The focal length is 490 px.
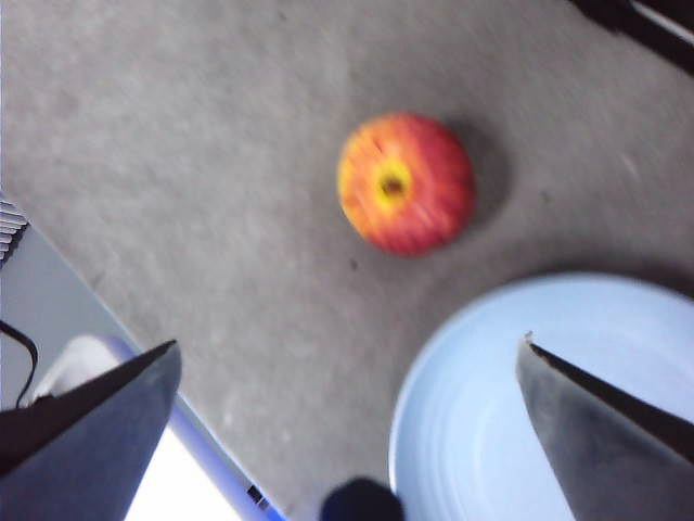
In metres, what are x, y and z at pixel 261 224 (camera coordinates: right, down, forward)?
(-0.064, -0.024, 0.334)

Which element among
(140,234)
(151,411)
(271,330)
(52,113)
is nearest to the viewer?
(151,411)

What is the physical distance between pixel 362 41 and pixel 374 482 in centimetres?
27.6

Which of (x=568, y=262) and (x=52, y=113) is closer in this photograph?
(x=568, y=262)

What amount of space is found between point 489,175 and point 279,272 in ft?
0.485

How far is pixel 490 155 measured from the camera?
11.16 inches

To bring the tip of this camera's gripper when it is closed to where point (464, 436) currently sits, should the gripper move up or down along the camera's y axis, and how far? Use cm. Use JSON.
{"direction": "down", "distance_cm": 7.4}

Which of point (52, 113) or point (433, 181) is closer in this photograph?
point (433, 181)

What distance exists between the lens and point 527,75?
0.916 ft

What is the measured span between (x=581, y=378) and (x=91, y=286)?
373mm

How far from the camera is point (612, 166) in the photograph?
0.857ft

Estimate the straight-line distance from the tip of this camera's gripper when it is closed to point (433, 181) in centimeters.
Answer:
12.9

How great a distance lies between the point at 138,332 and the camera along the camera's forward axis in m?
0.364

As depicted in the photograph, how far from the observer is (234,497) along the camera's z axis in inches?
12.84

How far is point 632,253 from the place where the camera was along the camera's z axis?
0.836 ft

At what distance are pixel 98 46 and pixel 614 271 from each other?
0.413m

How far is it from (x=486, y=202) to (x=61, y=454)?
24.5 cm

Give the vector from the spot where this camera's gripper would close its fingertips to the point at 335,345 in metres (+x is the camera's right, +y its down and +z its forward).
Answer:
(-0.013, 0.029, 0.176)

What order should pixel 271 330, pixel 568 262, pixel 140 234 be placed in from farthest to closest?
pixel 140 234
pixel 271 330
pixel 568 262

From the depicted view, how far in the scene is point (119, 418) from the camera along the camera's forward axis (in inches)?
3.84

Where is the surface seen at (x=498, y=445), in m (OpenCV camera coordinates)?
(0.079, 0.103, 0.272)

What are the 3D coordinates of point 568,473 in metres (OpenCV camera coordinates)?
(0.047, 0.048, 0.109)

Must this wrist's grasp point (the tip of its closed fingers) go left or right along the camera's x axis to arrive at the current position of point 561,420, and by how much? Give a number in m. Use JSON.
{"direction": "right", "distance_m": 0.047}

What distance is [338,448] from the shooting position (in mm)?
304

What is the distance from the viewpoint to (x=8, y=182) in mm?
426

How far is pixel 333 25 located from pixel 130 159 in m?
0.184

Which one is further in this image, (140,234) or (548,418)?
(140,234)
